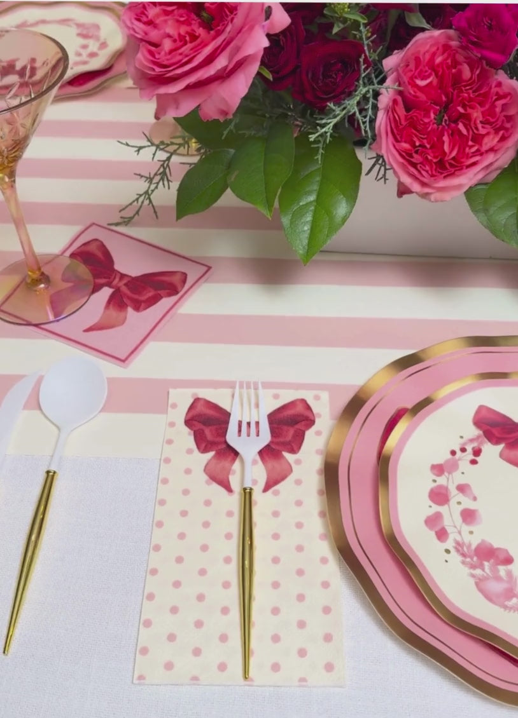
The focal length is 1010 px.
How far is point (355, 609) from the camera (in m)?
0.620
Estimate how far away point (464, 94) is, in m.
0.683
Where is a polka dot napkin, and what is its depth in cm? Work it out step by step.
Position in the image: (211, 551)
Opposite edges: (231, 391), (237, 682)
Size in pixels = sqrt((237 - 231)**2 + (682 - 391)**2) = 291 px
Actual size ~ 18.5 cm
Depth = focal length * actual size / size in pixels = 1010 * 18.5 / 291 = 64.2 cm
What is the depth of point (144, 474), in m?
0.680
